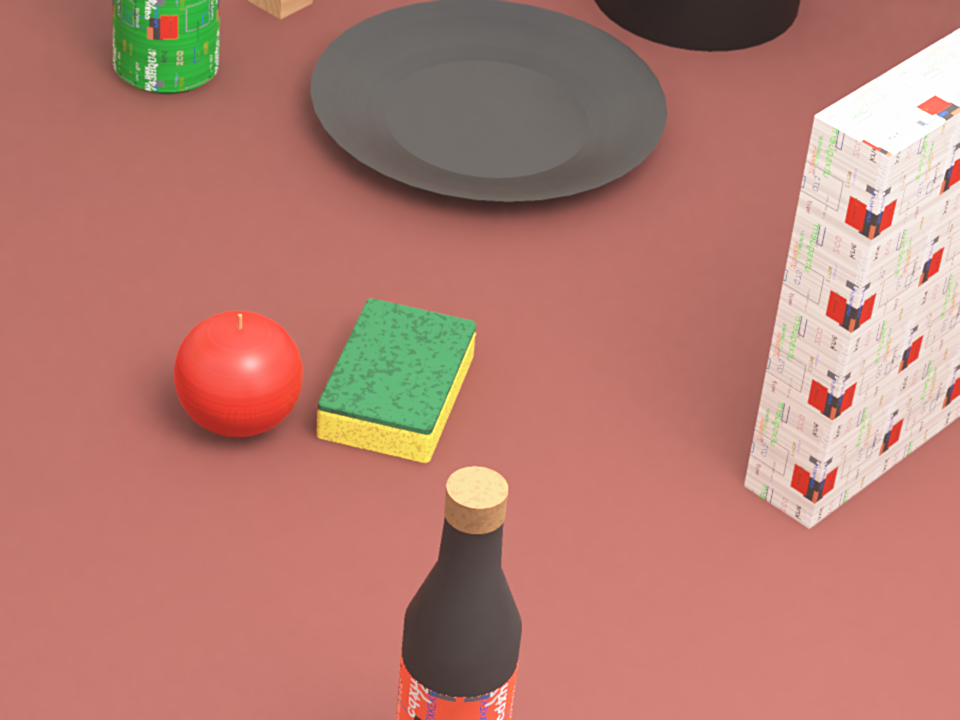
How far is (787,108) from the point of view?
1989 millimetres

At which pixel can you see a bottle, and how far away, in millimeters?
(463, 614), 1324 millimeters

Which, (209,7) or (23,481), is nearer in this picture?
(23,481)

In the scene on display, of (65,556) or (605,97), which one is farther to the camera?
(605,97)

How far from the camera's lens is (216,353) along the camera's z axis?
161.5 cm

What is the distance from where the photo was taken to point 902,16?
82.75 inches

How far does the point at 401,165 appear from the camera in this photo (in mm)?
1873

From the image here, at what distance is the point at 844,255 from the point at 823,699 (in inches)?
9.96

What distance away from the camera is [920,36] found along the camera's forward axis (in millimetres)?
2081

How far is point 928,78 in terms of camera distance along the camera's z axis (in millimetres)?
1520

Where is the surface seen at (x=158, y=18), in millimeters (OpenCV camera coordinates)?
(-227, -241, 1892)

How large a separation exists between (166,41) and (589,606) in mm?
576

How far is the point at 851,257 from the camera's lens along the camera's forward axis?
1.511 metres

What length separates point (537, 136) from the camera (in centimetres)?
192.9

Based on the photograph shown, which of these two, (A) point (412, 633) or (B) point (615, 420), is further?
(B) point (615, 420)

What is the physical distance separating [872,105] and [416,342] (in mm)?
354

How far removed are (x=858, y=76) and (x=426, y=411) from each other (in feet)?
1.827

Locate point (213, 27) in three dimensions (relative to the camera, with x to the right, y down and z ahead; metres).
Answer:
(-0.191, -0.239, 1.923)
